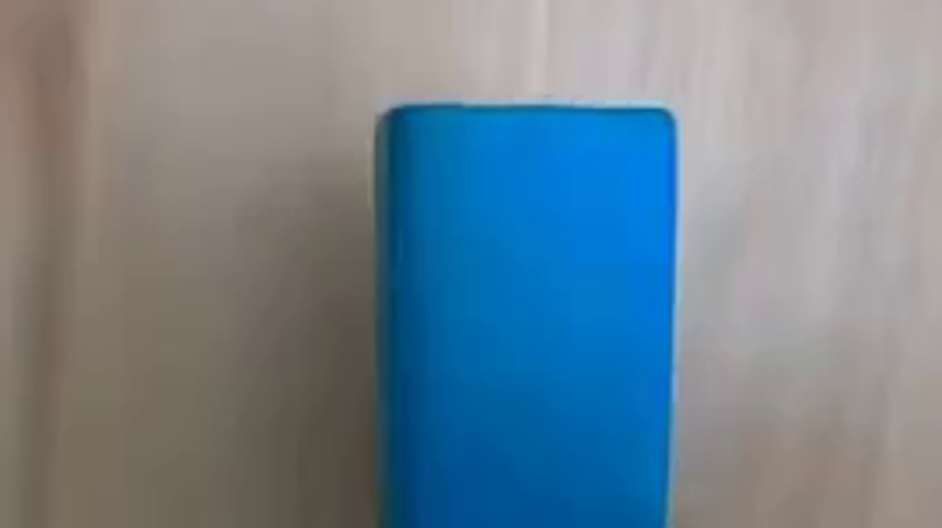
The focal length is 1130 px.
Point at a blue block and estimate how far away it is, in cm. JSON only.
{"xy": [523, 190], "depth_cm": 8.6}
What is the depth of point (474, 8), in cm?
11.9
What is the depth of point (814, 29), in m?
0.120
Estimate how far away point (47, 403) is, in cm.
12.2
